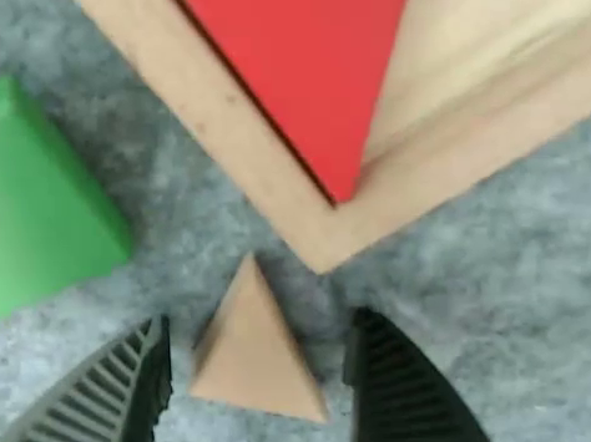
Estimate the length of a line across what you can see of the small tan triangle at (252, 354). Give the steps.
True size: about 2.2 cm
Endpoints: (191, 385), (291, 335)
Size in the image = sqrt((291 - 191)^2 + (385 - 335)^2) = 112 px
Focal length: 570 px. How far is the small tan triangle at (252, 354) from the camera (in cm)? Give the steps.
Depth = focal length * true size / size in the image = 570 * 2.2 / 112 = 11.2 cm
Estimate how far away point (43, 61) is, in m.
0.086
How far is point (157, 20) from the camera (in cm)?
7.4
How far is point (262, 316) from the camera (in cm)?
10.3
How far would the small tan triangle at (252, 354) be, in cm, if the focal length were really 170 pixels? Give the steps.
Depth = focal length * true size / size in the image = 170 * 2.2 / 112 = 3.3 cm
